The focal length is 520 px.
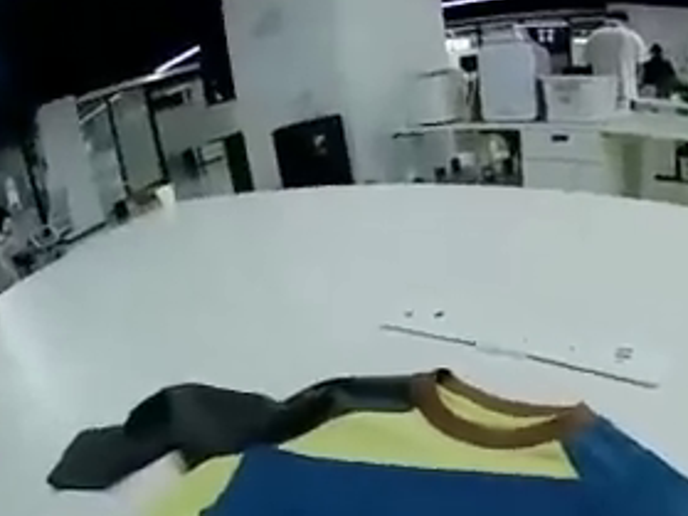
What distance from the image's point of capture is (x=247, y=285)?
78.0 centimetres

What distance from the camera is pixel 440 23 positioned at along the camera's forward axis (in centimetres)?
319.4

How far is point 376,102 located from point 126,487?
107.94 inches

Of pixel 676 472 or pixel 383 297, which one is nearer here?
pixel 676 472

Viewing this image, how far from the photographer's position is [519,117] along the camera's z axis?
232.4 cm

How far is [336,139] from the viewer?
2.759 meters

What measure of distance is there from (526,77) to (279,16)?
1543 mm

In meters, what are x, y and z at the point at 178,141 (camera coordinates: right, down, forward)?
(-1.978, -1.465, 5.919)

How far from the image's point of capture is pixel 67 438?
497 millimetres

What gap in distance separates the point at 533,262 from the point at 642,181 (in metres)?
2.337

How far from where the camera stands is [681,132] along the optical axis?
1941 millimetres

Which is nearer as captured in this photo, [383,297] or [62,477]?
[62,477]

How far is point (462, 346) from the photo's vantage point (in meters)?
0.471

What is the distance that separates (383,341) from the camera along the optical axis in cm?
51.1

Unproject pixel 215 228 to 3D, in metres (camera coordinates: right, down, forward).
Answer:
(-0.314, -0.085, 1.257)

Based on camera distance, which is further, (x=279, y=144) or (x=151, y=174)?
(x=151, y=174)

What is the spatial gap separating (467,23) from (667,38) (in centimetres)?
230.3

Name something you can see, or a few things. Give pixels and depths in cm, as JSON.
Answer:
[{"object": "brown collar", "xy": [499, 416], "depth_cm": 35.2}, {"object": "thin white flat strip", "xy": [528, 346], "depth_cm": 44.5}, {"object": "dark grey sleeve", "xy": [178, 423], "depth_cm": 43.4}, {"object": "white pillar", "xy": [339, 28], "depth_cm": 269.4}]
